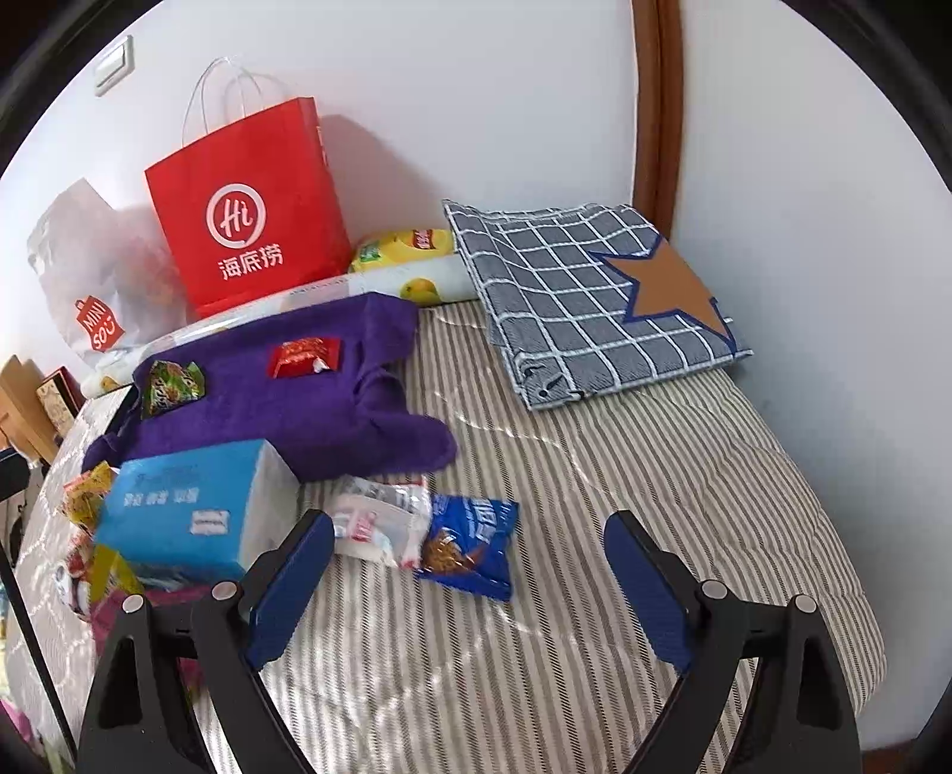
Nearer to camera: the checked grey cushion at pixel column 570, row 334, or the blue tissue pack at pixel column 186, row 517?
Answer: The blue tissue pack
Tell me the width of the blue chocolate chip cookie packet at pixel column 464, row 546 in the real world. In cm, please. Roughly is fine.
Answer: 4 centimetres
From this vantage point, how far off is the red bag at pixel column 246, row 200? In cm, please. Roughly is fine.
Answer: 31 centimetres
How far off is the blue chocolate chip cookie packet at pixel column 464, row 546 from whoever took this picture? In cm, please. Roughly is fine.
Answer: 19 centimetres
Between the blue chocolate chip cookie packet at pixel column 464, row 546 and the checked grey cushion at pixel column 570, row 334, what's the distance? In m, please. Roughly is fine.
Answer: 0.19 metres
